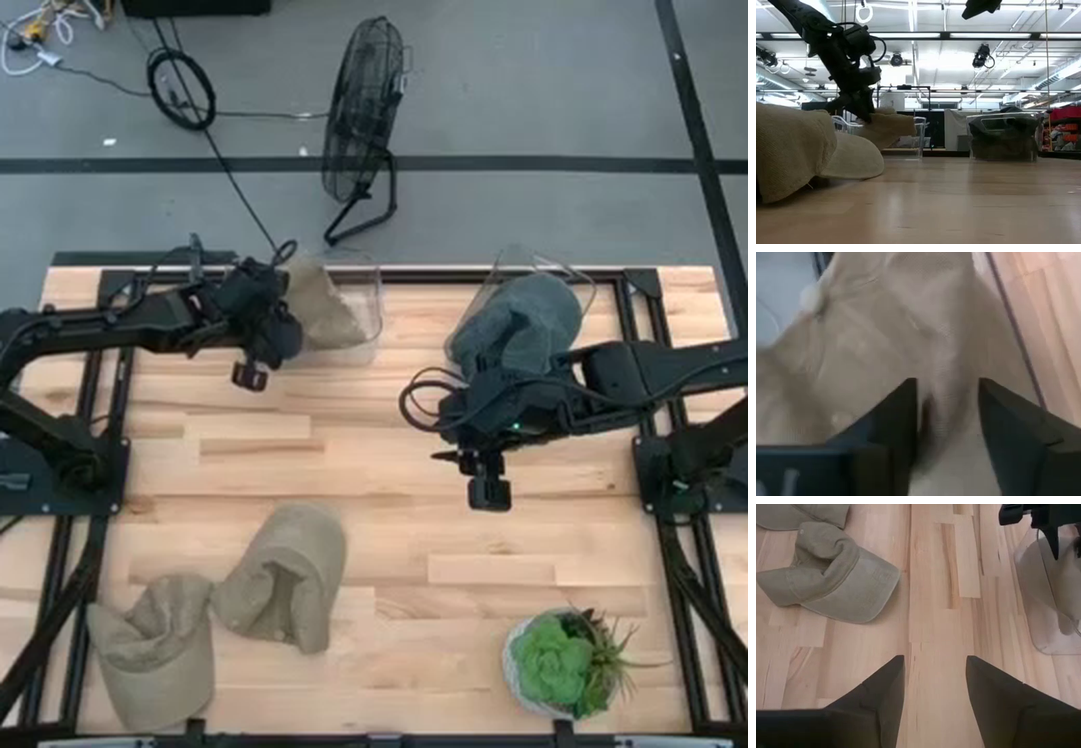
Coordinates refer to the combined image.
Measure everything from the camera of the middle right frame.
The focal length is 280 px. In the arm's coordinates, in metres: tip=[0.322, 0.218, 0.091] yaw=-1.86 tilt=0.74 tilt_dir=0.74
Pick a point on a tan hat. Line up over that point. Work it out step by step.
Tan hat: at (896, 324)
Going straight down, the gripper lands at: (950, 392)
Error right in the image ~ -0.039 m
Error up in the image ~ 0.029 m
Image right, in the arm's axes = (cos(yaw), sin(yaw)) = (cos(-1.86), sin(-1.86)) = (-0.285, -0.958)
Image up, in the arm's axes = (-sin(yaw), cos(yaw)) = (0.958, -0.285)
Move = error right * image right + error up * image up = -0.039 * (-0.285, -0.958) + 0.029 * (0.958, -0.285) = (0.039, 0.029) m
New position = tip + move = (0.322, 0.218) + (0.039, 0.029) = (0.361, 0.247) m
Distance to move = sqrt(0.039**2 + 0.029**2) = 0.049 m
Already lined up (within 0.02 m)? 0.049 >= 0.02, so no
